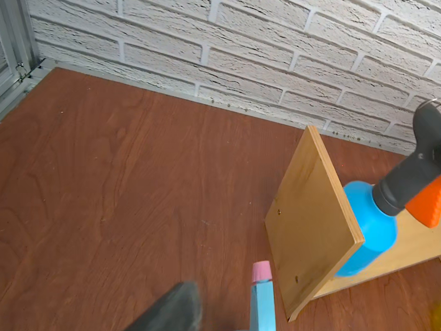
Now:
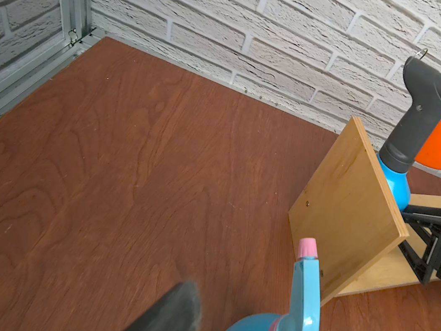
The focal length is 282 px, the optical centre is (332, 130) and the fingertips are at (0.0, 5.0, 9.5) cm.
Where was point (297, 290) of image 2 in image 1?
[253, 313]
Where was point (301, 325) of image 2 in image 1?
out of view
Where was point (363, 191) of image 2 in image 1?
[322, 200]
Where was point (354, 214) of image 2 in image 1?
[317, 221]
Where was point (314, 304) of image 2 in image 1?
[269, 325]
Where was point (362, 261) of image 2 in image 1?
[328, 267]
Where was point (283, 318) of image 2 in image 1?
out of view
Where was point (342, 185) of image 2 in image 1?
[305, 194]
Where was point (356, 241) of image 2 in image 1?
[321, 248]
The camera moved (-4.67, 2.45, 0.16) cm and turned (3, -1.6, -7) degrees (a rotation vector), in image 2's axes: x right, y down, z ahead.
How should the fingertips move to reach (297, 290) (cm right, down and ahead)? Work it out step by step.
Same point in image 1: (253, 313)
Lens distortion: small
Without the rotation = (253, 313) rotated by (-3, 1.6, 7) degrees = (236, 322)
Shift in x = 236 - 297 = -61 px
Pixels from centre = 236 - 332 = -96 px
Depth = (focal length * move right - pixels from centre * move ahead) / shift = (282 * (-4.67) - (-96) * 0.16) / (-61) = (-1316.94 - (-15.36)) / (-61) = -1301.58 / (-61) = 21.3 cm
Right of the camera ~ -2.6 cm
Down from the camera ~ 11.3 cm
Offset = (right, down, depth) - fingertips = (-2.6, 11.3, 21.3) - (0.0, 5.0, 9.5) = (-2.6, 6.3, 11.8) cm
Between the fingers? no
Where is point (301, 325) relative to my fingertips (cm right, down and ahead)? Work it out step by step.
Same point in image 1: out of view, so can't triangulate
Depth by eye ~ 20.1 cm
Right of the camera ~ -2.2 cm
Down from the camera ~ 13.0 cm
Offset = (right, down, depth) - fingertips = (-2.2, 13.0, 20.1) - (0.0, 5.0, 9.5) = (-2.2, 8.0, 10.6) cm
Between the fingers? no
